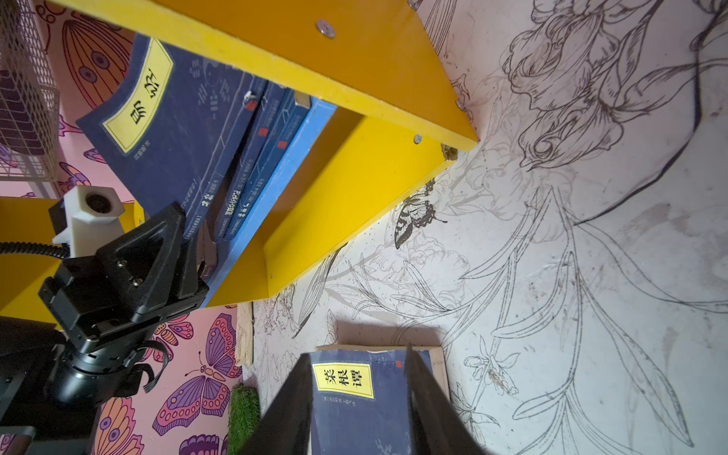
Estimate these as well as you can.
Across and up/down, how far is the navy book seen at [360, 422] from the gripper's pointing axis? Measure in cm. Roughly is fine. 1 cm to the right, 21 cm down
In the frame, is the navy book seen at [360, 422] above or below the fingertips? below
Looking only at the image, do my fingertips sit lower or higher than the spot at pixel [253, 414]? higher
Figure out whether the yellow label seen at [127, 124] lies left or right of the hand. left
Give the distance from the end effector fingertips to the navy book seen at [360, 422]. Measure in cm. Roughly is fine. 23 cm
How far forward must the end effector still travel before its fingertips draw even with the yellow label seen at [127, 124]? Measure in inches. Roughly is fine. 7 in
